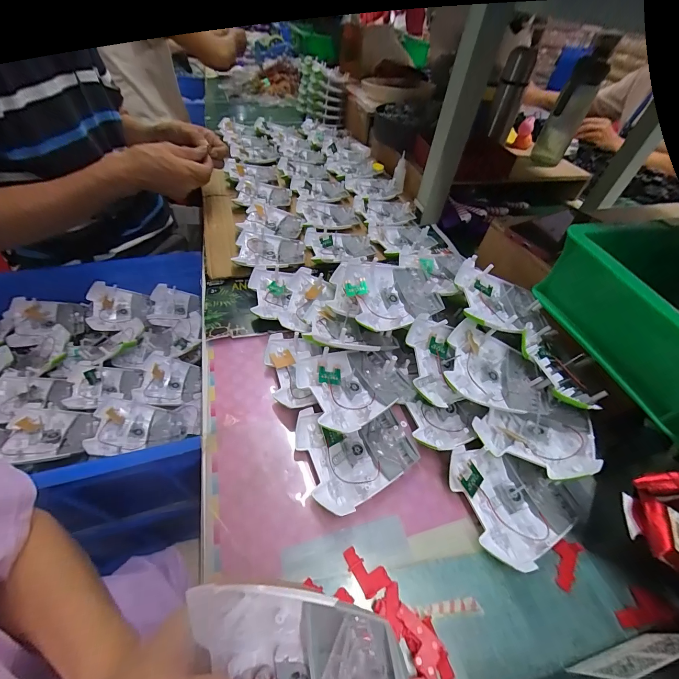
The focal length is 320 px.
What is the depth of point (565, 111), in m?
0.663
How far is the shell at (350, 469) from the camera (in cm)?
31.5
